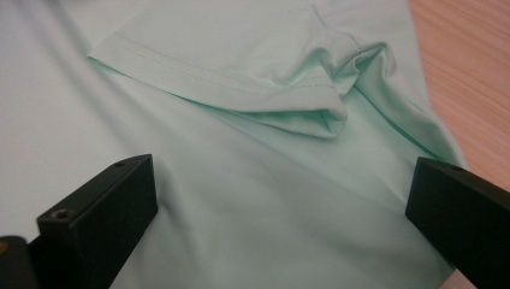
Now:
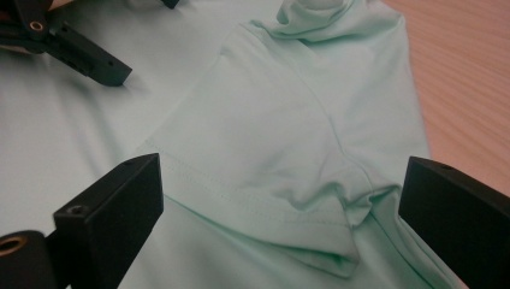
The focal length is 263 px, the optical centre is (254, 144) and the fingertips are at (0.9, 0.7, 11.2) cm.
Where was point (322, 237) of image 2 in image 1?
[308, 98]
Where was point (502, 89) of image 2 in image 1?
out of view
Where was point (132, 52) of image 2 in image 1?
out of view
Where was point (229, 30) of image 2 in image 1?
out of view
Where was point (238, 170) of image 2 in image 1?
[218, 55]
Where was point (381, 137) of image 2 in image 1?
[368, 18]
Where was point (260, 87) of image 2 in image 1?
out of view
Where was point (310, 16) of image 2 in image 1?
out of view
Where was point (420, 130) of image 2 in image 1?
[407, 10]
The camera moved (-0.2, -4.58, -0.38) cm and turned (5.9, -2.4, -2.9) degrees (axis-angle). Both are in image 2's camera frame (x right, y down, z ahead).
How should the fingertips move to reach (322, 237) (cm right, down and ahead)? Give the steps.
Match in image 1: (308, 98)
Lens distortion: small
Without the rotation = (308, 98) rotated by (-5.9, 2.4, 2.9) degrees = (320, 128)
Parallax in y = 128 - 237 = -109 px
Pixels from centre = 128 - 144 = -16 px
Depth = (focal length * move down - pixels from centre * move ahead) / parallax = (263 * (-4.58) - (-16) * (-0.38)) / (-109) = (-1204.54 - 6.08) / (-109) = -1210.62 / (-109) = 11.1 cm
Right of the camera = (x - centre x) * depth / focal length = (322 - 254) * 11.1 / 263 = 2.9 cm
Down from the camera = (y - centre y) * depth / focal length = (237 - 144) * 11.1 / 263 = 3.9 cm
Offset = (right, down, depth) - fingertips = (2.9, 3.9, 11.1) - (0.9, 0.7, 11.2) = (2.0, 3.2, -0.1) cm
Between the fingers? no
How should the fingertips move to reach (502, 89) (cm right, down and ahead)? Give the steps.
Match in image 1: out of view, so can't triangulate
Estimated depth ~ 16.4 cm
Right of the camera = (x - centre x) * depth / focal length = (502 - 254) * 16.4 / 263 = 15.5 cm
Down from the camera = (y - centre y) * depth / focal length = (89 - 144) * 16.4 / 263 = -3.4 cm
Offset = (right, down, depth) - fingertips = (15.5, -3.4, 16.4) - (0.9, 0.7, 11.2) = (14.6, -4.1, 5.2) cm
Between the fingers? no
